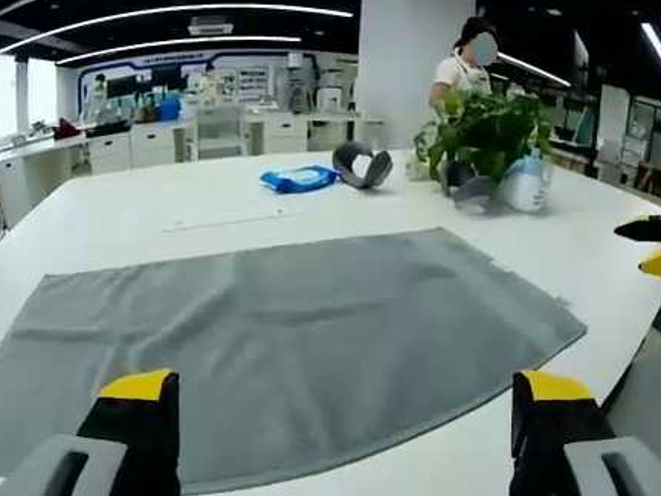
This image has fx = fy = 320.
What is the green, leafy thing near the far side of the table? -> A plant
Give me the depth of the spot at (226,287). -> About 38.6cm.
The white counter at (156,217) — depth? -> About 58.5cm.
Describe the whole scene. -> A grey cloth is spread out on a white table, with two black and yellow gripper ends in front of it. A leafy plant, a blue packet and a few other items sit farther back on the table. Behind it is a large room with white cabinets, strip lights and a person standing near the plant.
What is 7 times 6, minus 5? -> 37
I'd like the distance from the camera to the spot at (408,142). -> About 325.0cm.
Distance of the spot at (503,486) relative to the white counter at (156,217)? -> About 67.6cm.
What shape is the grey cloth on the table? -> It is roughly rectangular, though it looks slanted from this angle.
